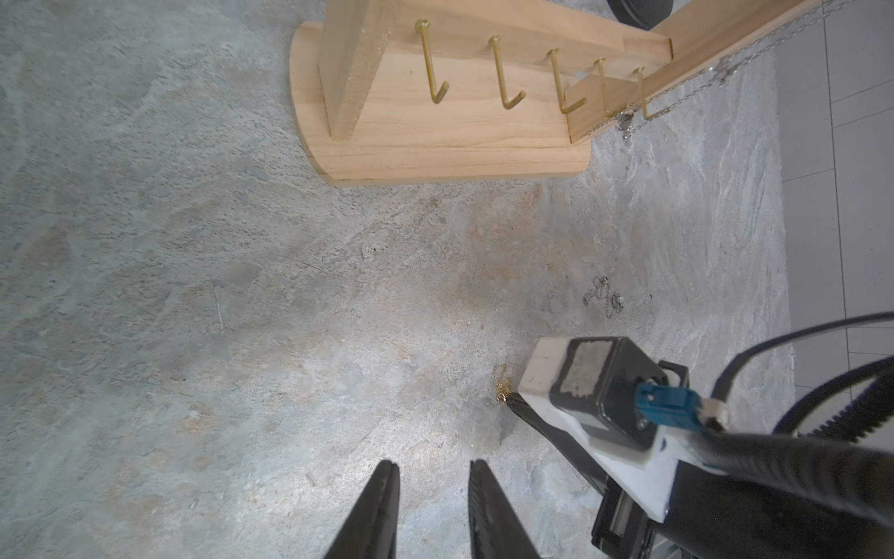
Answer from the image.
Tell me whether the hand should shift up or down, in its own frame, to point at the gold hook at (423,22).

up

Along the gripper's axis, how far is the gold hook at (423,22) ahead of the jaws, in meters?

~0.102 m

